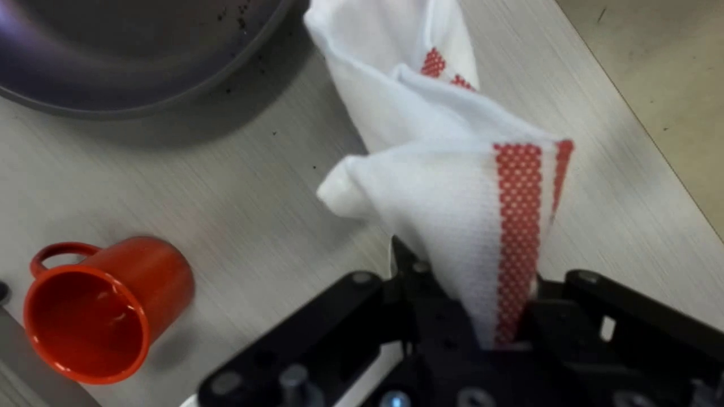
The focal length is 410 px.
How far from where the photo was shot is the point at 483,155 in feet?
0.342

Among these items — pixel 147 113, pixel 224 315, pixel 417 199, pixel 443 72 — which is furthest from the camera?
pixel 224 315

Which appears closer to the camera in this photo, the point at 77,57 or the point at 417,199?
the point at 417,199

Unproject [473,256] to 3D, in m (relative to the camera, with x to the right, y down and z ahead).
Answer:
(0.029, 0.013, 0.107)

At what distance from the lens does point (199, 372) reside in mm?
379

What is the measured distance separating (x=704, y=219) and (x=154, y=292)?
396 mm

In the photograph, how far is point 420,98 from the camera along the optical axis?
0.129 metres

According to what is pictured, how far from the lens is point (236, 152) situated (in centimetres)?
32.5

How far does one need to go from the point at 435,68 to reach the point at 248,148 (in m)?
0.211

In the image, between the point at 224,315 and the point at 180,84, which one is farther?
the point at 224,315

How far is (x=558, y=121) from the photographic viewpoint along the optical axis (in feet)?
0.962

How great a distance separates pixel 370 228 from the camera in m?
0.327

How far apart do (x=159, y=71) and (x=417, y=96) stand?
26.2cm

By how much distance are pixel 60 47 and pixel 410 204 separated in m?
0.338

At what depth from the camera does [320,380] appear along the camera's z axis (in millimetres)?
93

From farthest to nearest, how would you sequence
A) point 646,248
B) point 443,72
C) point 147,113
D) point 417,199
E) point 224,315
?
point 224,315
point 646,248
point 147,113
point 443,72
point 417,199

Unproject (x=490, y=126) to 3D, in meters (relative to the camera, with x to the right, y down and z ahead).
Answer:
(0.036, -0.022, 0.118)

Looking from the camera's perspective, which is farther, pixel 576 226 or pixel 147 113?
pixel 576 226

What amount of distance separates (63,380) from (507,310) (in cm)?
45.4

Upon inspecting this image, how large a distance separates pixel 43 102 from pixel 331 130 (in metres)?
0.188

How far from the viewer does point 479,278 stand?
10.8 cm

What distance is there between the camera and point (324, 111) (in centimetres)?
31.0

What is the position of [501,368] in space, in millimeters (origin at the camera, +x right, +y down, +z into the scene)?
(27, 32, 81)
